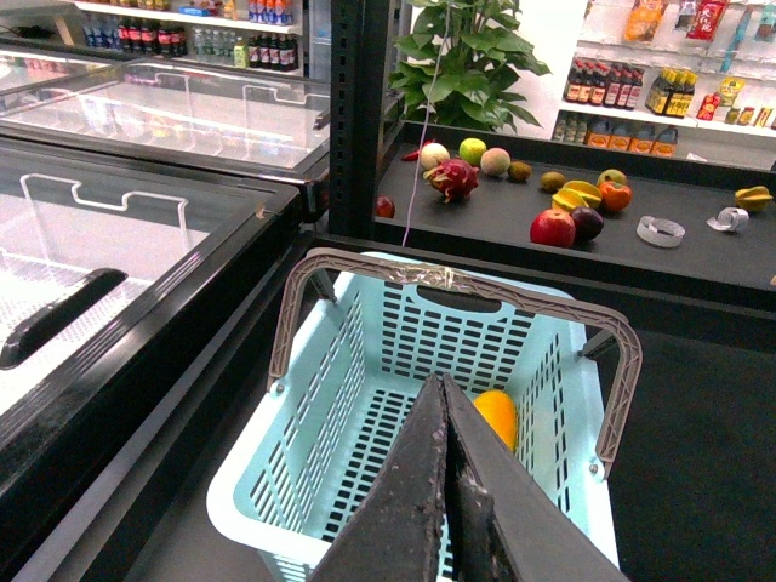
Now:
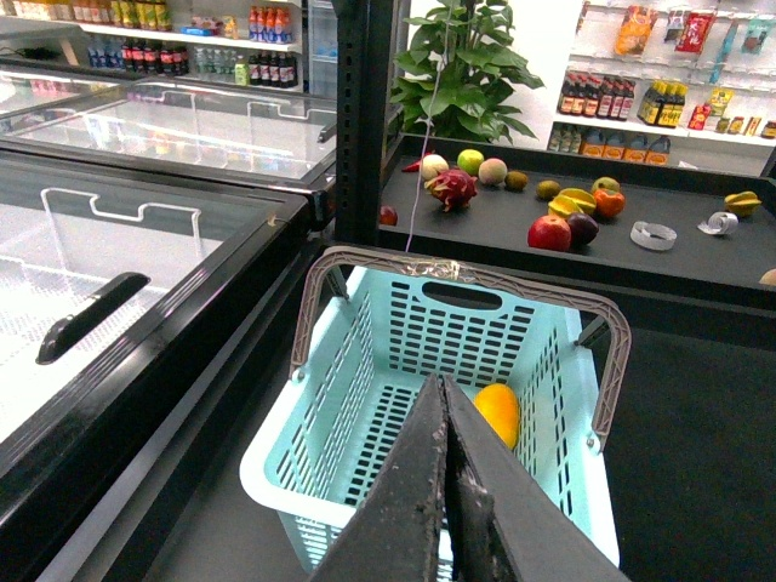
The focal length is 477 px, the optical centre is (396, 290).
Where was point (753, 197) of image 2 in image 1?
[765, 192]
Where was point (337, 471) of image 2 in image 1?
[323, 483]
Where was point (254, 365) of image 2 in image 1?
[238, 367]
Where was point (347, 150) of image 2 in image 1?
[341, 139]
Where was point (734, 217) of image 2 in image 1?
[744, 213]
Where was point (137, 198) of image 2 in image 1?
[122, 186]
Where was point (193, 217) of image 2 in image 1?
[179, 207]
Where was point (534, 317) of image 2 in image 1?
[534, 321]
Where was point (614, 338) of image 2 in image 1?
[623, 356]
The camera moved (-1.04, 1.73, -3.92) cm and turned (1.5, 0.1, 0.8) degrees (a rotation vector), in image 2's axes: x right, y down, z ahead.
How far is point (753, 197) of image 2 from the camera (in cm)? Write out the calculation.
Match in image 1: (765, 192)
Lens distortion: small
Without the rotation = (765, 192) rotated by (-1.5, -0.1, -0.8) degrees = (760, 200)
Parallax in x = 760 - 753 = 7 px, too small to triangulate
Depth by eye: about 141.0 cm
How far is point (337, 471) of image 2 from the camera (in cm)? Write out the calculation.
Match in image 1: (323, 483)
Lens distortion: small
Without the rotation = (323, 483) rotated by (-1.5, -0.1, -0.8) degrees = (324, 499)
Parallax in y = 499 - 471 = 28 px
Pixels from centre = 499 - 290 = 209 px
Depth = (focal length * move down - pixels from centre * move ahead) / parallax = (477 * 1.73 - 209 * (-3.92)) / 28 = (825.21 - (-819.28)) / 28 = 1644.49 / 28 = 58.7 cm
